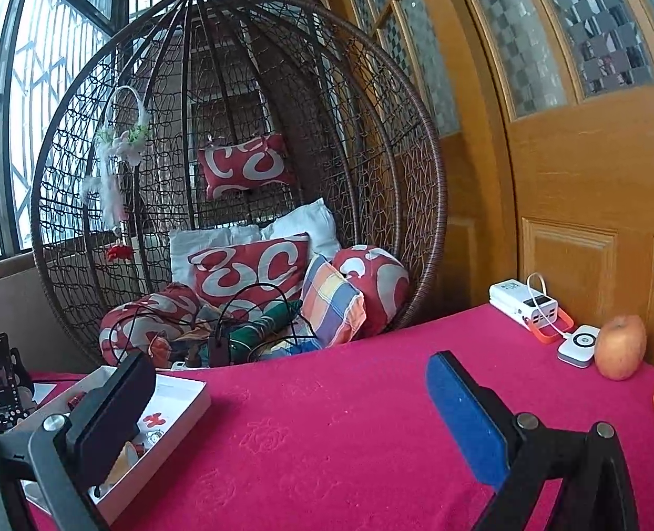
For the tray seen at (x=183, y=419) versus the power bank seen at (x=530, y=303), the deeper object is the power bank.
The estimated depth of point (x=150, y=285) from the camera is 35.8 inches.
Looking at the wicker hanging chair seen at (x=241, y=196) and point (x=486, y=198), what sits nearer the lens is point (x=486, y=198).
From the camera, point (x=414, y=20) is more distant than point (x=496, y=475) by 24.5 inches.
